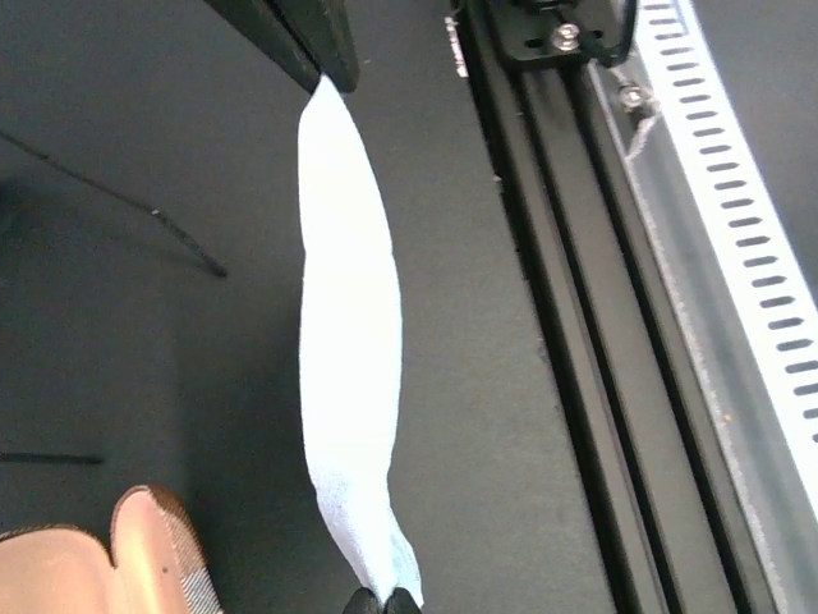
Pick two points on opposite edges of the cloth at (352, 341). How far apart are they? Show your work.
Physical size: about 2.2 cm
Edge pixels: (299, 346), (401, 338)
Apparent size = sqrt((401 - 299)^2 + (346 - 338)^2) = 102 px
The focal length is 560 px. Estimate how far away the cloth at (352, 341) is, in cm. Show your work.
Depth = focal length * physical size / apparent size = 560 * 2.2 / 102 = 12.1 cm
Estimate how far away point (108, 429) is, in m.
0.257
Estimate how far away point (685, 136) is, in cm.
30.0
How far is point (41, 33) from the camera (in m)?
0.323
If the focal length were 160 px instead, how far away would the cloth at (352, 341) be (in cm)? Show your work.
Depth = focal length * physical size / apparent size = 160 * 2.2 / 102 = 3.5 cm
